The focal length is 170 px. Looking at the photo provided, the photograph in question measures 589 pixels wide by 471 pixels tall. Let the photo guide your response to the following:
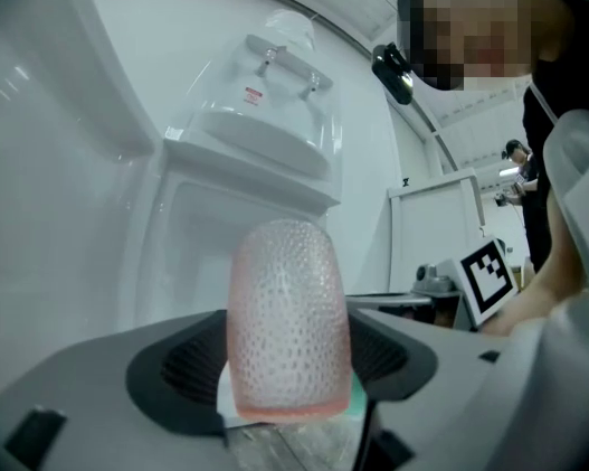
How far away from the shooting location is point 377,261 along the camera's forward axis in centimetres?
83.5

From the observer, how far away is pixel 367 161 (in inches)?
35.29

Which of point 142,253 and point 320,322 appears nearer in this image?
point 320,322

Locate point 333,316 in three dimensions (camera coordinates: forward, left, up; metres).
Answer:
(0.076, -0.019, -0.039)

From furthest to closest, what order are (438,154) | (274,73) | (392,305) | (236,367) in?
(438,154) > (274,73) > (392,305) > (236,367)

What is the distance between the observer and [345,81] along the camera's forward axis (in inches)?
38.44

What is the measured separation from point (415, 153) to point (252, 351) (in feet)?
9.034

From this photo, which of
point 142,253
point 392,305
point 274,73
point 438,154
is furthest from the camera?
point 438,154

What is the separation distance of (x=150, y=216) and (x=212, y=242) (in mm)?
198

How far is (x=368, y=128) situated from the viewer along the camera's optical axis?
985 millimetres

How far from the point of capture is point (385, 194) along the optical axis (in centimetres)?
95.3

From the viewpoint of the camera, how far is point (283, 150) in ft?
0.715

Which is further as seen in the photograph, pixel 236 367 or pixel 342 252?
pixel 342 252

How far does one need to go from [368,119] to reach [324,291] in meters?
1.375

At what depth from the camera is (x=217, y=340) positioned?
0.070 meters

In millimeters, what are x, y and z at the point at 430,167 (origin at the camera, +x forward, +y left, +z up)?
(2257, -2271, 1114)

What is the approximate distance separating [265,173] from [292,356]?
8.62 inches

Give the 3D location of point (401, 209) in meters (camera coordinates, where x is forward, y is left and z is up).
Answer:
(0.916, -0.645, 0.151)

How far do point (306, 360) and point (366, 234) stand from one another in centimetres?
82.1

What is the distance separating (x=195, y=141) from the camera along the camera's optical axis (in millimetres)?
170

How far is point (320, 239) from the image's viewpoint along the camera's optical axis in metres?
0.094

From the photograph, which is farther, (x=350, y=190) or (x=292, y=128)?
(x=350, y=190)

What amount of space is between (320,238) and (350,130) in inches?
40.57
